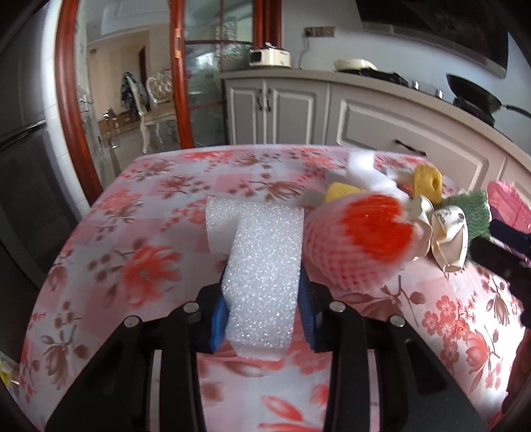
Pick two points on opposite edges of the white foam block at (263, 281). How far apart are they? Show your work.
True size ≈ 3.5 cm
Endpoints: (223, 277), (298, 285)
Size in pixels = √((298 − 223)² + (285 − 277)²) = 75 px
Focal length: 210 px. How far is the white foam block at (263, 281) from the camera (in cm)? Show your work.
Distance = focal length × true size / size in pixels = 210 × 3.5 / 75 = 9.8 cm
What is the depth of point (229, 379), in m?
0.110
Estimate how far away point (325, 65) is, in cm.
109.8
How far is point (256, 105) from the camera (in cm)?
103.5
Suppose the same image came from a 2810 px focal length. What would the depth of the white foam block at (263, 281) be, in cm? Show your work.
Distance = focal length × true size / size in pixels = 2810 × 3.5 / 75 = 131.1 cm
